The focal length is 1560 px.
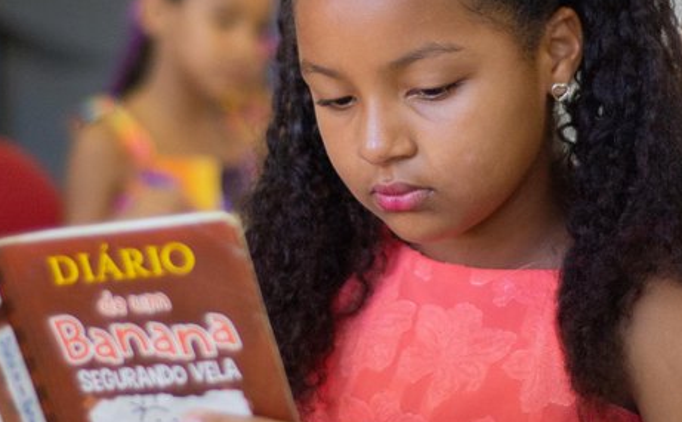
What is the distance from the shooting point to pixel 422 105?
1110mm

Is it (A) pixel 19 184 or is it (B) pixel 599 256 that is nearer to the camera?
(B) pixel 599 256

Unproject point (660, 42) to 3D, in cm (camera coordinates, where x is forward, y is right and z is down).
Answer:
(123, 25, -13)

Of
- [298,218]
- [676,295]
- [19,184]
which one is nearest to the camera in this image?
[676,295]

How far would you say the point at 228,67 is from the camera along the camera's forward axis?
3.06 metres

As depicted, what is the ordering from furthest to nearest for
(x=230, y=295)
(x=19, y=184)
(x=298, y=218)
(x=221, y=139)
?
(x=221, y=139) → (x=19, y=184) → (x=298, y=218) → (x=230, y=295)

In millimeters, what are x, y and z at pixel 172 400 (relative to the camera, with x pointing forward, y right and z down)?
(915, -98, 110)

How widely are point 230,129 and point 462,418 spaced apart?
1.92 meters

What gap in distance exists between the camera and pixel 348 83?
113 cm

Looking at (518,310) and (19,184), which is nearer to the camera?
(518,310)

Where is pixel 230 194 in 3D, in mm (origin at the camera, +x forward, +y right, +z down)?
(2993, -212, -31)

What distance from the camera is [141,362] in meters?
0.91

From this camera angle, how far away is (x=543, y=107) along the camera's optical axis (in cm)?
119

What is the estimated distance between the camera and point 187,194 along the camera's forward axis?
2.97 metres

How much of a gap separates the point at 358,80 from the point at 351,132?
43 mm

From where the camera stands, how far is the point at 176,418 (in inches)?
36.1

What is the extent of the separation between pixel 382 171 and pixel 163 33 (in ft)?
6.76

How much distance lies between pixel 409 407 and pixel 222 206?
1767 millimetres

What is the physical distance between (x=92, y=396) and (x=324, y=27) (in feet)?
1.14

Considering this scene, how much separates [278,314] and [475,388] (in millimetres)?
193

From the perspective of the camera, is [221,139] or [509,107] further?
[221,139]

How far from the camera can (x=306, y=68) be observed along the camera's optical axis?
117 cm

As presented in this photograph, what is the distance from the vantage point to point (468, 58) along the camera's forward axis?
1118mm
